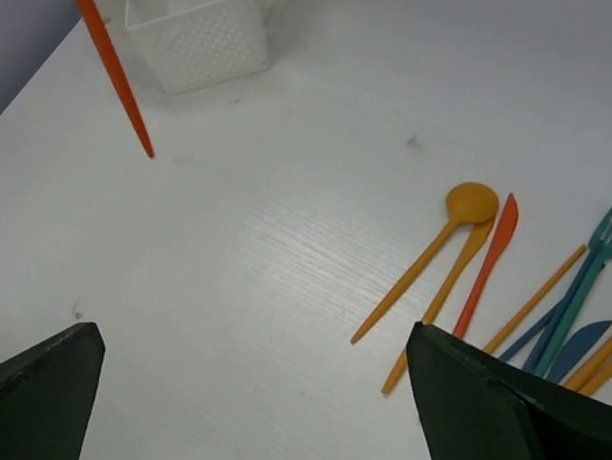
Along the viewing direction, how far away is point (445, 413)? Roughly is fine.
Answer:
120 millimetres.
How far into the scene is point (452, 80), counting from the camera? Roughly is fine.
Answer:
531 millimetres.
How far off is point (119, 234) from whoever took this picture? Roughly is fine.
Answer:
527 millimetres.
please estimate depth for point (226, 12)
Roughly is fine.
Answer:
509 millimetres.
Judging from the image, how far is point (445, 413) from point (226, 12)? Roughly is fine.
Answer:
471 millimetres.
